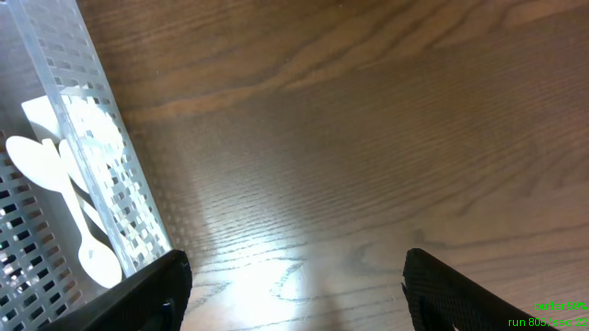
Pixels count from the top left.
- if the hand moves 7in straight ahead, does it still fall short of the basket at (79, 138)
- No
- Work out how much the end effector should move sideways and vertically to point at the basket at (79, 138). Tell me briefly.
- Move the gripper 5.9in to the left and 0.0in up.
